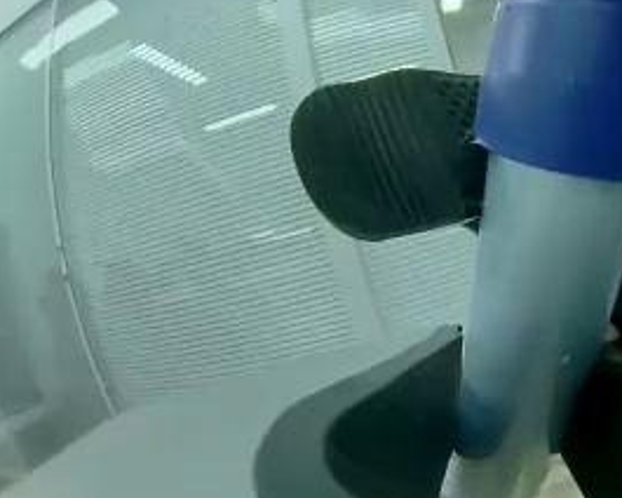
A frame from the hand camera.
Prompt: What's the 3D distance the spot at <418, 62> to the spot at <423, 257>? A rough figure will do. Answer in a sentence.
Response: Going straight from the spot at <418, 62> to the spot at <423, 257> covers 639mm.

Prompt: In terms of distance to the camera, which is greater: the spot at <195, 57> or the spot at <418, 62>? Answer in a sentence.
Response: Of the spot at <195, 57> and the spot at <418, 62>, the one farther from the camera is the spot at <195, 57>.

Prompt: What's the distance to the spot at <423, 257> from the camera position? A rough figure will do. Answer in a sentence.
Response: The spot at <423, 257> sits 1106mm from the camera.

